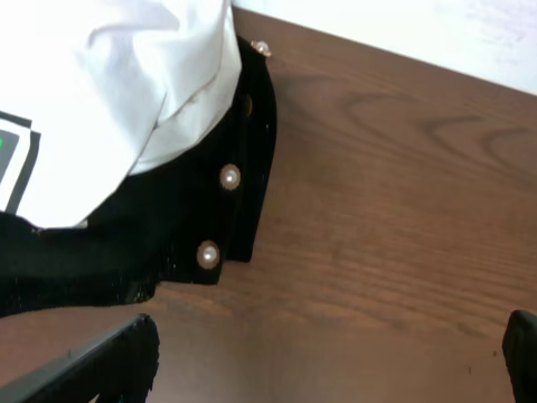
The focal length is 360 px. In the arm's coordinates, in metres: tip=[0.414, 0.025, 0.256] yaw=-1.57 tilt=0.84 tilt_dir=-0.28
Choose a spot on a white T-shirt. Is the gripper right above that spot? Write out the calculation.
White T-shirt: at (132, 90)
Spot straight below the gripper: (235, 328)
Error right in the picture ≈ -0.094 m
Error up in the picture ≈ 0.153 m
Picture right, in the arm's axes = (cos(yaw), sin(yaw)) = (cos(-1.57), sin(-1.57)) = (0.001, -1.000)
Picture up, in the arm's axes = (-sin(yaw), cos(yaw)) = (1.000, 0.001)
Move = error right * picture right + error up * picture up = -0.094 * (0.001, -1.000) + 0.153 * (1.000, 0.001) = (0.153, 0.094) m
Target = tip + move = (0.414, 0.025) + (0.153, 0.094) = (0.567, 0.119) m
Length of the move = sqrt(0.153^2 + 0.094^2) = 0.180 m
Lined up (within 0.02 m)? 0.180 >= 0.02, so no
